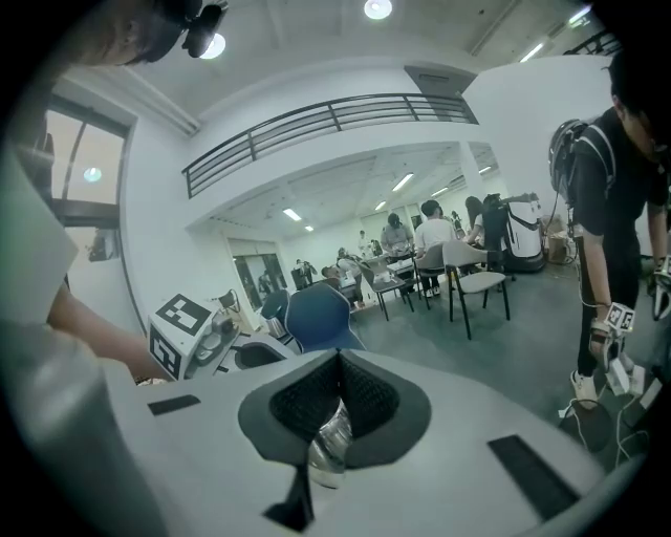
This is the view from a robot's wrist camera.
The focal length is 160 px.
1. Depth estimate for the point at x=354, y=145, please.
218 cm or so.
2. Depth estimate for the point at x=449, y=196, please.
611 cm or so.
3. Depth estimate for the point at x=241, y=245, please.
445 cm or so.
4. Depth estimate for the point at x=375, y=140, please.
217 cm or so.
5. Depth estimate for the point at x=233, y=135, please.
224 cm or so.
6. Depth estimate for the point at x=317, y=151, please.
218 cm or so.
